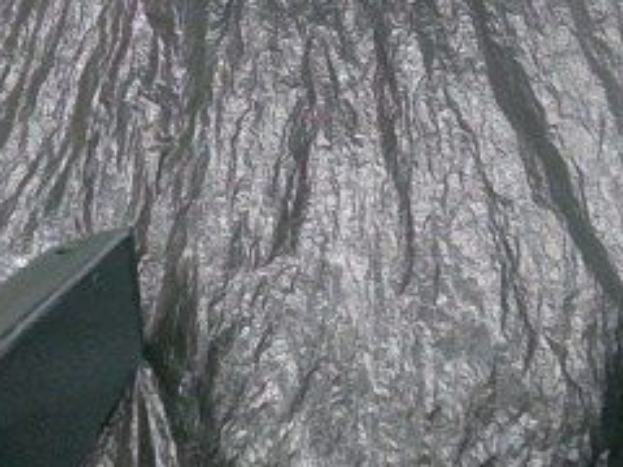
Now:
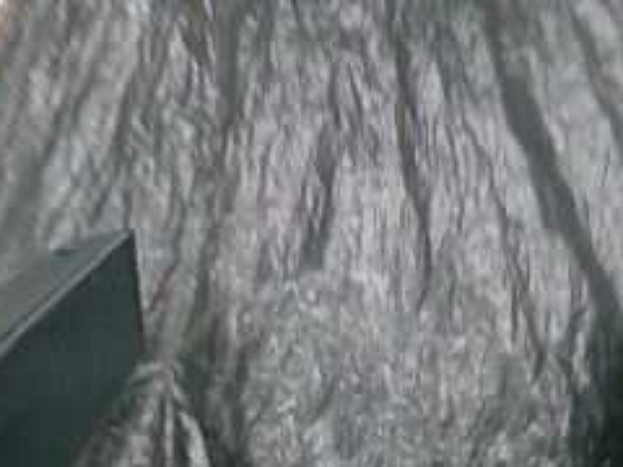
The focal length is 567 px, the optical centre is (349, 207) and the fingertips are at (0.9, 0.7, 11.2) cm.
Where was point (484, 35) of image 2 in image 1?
[467, 3]
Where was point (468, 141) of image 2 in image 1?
[451, 115]
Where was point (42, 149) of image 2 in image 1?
out of view
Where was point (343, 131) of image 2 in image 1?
[319, 107]
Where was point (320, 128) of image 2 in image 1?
[294, 105]
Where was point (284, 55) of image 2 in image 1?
[255, 31]
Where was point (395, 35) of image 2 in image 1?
[373, 6]
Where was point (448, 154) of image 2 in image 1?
[429, 129]
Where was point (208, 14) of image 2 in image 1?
out of view
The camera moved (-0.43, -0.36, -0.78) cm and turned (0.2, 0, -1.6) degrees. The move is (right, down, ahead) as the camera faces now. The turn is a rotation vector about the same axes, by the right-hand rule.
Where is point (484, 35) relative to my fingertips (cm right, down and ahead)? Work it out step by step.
Same point in image 1: (467, 3)
Lens distortion: small
Corrected for the turn = (467, 3) rotated by (-0.2, 0, 1.6) degrees = (472, 9)
Parallax in y = 9 - 35 = -26 px
Pixels from centre = 9 - 207 = -198 px
Depth = (focal length * move down - pixels from centre * move ahead) / parallax = (567 * (-0.36) - (-198) * (-0.78)) / (-26) = (-204.12 - 154.44) / (-26) = -358.56 / (-26) = 13.8 cm
Right of the camera = (x - centre x) * depth / focal length = (484 - 349) * 13.8 / 567 = 3.3 cm
Down from the camera = (y - centre y) * depth / focal length = (35 - 207) * 13.8 / 567 = -4.2 cm
Offset = (right, down, depth) - fingertips = (3.3, -4.2, 13.8) - (0.9, 0.7, 11.2) = (2.4, -4.9, 2.6) cm
Between the fingers? no
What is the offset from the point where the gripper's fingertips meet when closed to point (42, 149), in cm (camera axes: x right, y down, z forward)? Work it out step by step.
Same point in image 1: out of view, so can't triangulate
Depth ≈ 11.9 cm
Right of the camera = (x - centre x) * depth / focal length = (42 - 349) * 11.9 / 567 = -6.4 cm
Down from the camera = (y - centre y) * depth / focal length = (149 - 207) * 11.9 / 567 = -1.2 cm
Offset = (right, down, depth) - fingertips = (-6.4, -1.2, 11.9) - (0.9, 0.7, 11.2) = (-7.3, -1.9, 0.7) cm
Between the fingers? no
